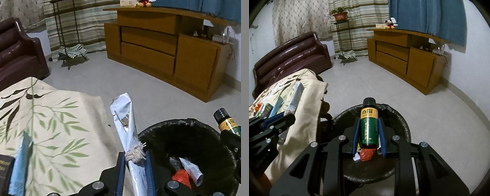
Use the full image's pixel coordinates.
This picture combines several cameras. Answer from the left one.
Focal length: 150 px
Which one is farther, camera-wise: the silver foil wrapper near (130, 141) or the spot at pixel (52, 72)?

the spot at pixel (52, 72)

Estimate the extra distance from the camera to the spot at pixel (80, 152) compared with the spot at pixel (120, 173). Use millimeters. Roughly is fine. Don't use digits.

seventy-four millimetres

How far back from the lens is the spot at pixel (11, 151) in millimeters? Roughly is fine. Don't use digits.

one hundred seventy-two millimetres

Quick one: depth of the spot at pixel (145, 88) in millimeters? Roughly is fine. Don't use digits.

one thousand three hundred twenty millimetres

How much farther away does the spot at pixel (107, 56) sit than the spot at pixel (169, 23) in millimeters? Roughly is fine. Don't use digits.

one thousand fourteen millimetres

